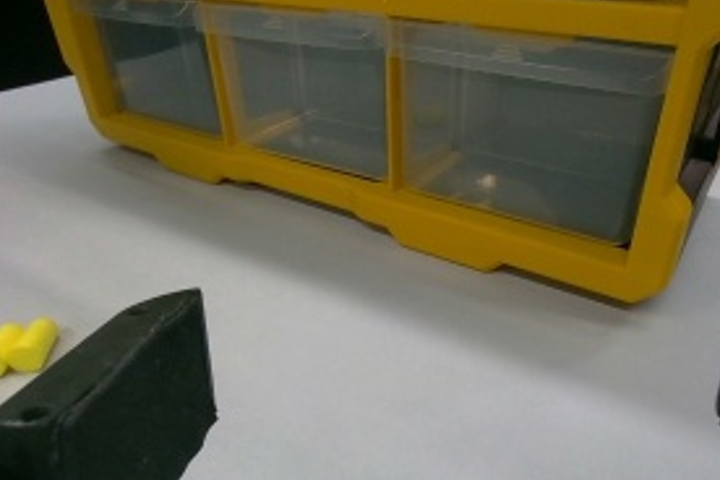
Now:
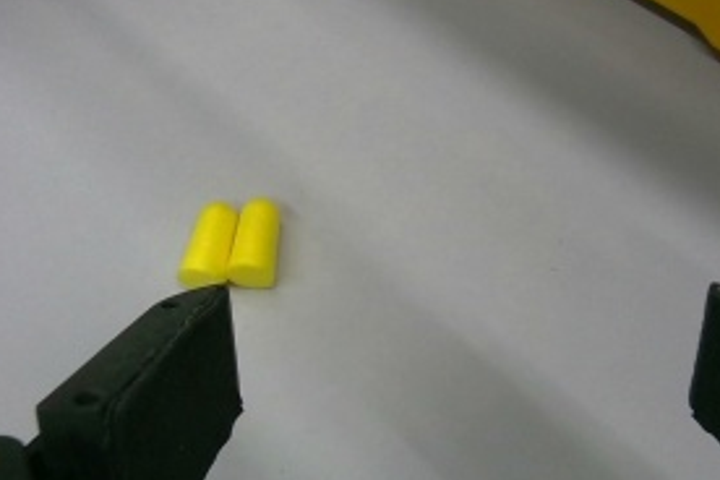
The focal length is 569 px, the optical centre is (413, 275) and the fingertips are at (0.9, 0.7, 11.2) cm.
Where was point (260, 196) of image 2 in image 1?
[43, 316]
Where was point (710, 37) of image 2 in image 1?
[359, 215]
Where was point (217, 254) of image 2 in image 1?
[3, 346]
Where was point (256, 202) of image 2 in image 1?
[40, 318]
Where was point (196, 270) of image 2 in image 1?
out of view
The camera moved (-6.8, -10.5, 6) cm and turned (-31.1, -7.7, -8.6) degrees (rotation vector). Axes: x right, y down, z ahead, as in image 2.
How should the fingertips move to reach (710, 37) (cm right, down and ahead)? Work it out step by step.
Same point in image 1: (359, 215)
Lens distortion: small
Without the rotation = (359, 215) rotated by (31.1, 7.7, 8.6) degrees = (473, -158)
Parallax in x = 473 - 710 = -237 px
Pixels from centre = 473 - 413 = 60 px
Depth = (focal length * move right - pixels from centre * move ahead) / parallax = (569 * (-6.8) - 60 * 6) / (-237) = (-3869.2 - 360) / (-237) = -4229.2 / (-237) = 17.8 cm
Right of the camera = (x - centre x) * depth / focal length = (710 - 413) * 17.8 / 569 = 9.3 cm
Down from the camera = (y - centre y) * depth / focal length = (37 - 275) * 17.8 / 569 = -7.4 cm
From the fingertips = (right, down, depth) - fingertips = (9.3, -7.4, 17.8) - (0.9, 0.7, 11.2) = (8.4, -8.1, 6.6) cm
Between the fingers? no
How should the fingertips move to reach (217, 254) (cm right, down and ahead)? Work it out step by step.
Same point in image 1: (3, 346)
Lens distortion: small
Without the rotation = (3, 346) rotated by (31.1, 7.7, 8.6) degrees = (91, -31)
Parallax in y = -31 - 254 = -285 px
Pixels from centre = -31 - 275 = -306 px
Depth = (focal length * move down - pixels from centre * move ahead) / parallax = (569 * (-10.5) - (-306) * 6) / (-285) = (-5974.5 - (-1836)) / (-285) = -4138.5 / (-285) = 14.5 cm
Right of the camera = (x - centre x) * depth / focal length = (217 - 413) * 14.5 / 569 = -5.0 cm
Down from the camera = (y - centre y) * depth / focal length = (254 - 275) * 14.5 / 569 = -0.5 cm
From the fingertips = (right, down, depth) - fingertips = (-5.0, -0.5, 14.5) - (0.9, 0.7, 11.2) = (-5.9, -1.2, 3.3) cm
Between the fingers? no
